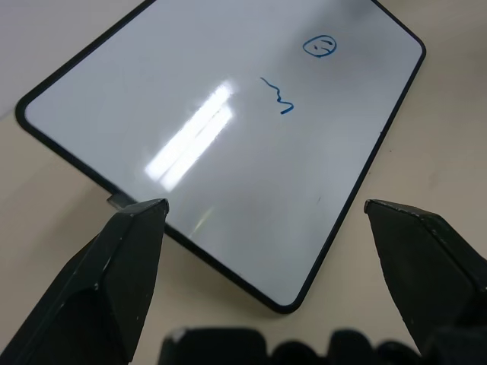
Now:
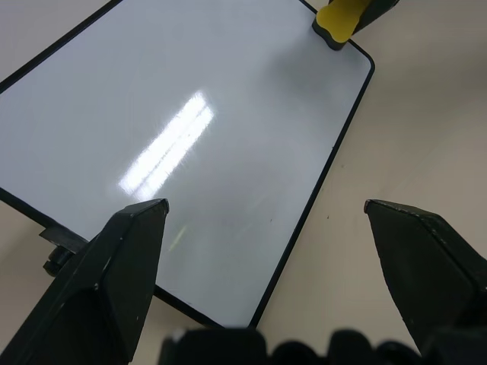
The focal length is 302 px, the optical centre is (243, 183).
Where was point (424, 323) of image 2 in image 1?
on the gripper
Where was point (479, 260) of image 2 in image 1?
on the gripper
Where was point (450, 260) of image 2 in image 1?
on the gripper
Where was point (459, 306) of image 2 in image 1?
on the gripper
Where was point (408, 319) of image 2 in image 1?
on the gripper
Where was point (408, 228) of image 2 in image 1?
on the gripper
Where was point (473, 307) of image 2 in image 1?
on the gripper
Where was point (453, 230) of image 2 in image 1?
on the gripper
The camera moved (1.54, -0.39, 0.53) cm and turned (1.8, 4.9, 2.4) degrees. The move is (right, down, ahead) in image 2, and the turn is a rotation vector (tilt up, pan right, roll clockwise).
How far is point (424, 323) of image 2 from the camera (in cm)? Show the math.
In image 1: it moves with the camera, so can't triangulate
Depth ≈ 7.2 cm
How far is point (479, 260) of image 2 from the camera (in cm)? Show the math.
In image 1: it moves with the camera, so can't triangulate
Depth ≈ 6.3 cm
